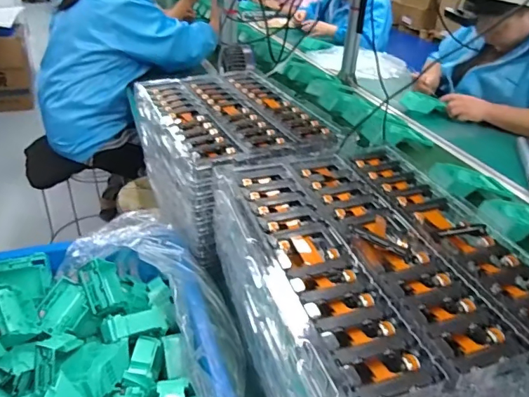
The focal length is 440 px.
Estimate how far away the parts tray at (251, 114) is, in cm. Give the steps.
Edges: (180, 80), (339, 143)
Physical span ≈ 30.1 cm
Span in pixels = sqrt((339 - 180)^2 + (143 - 80)^2) = 171 px
Depth = focal length * physical span / span in pixels = 440 * 30.1 / 171 = 77.5 cm
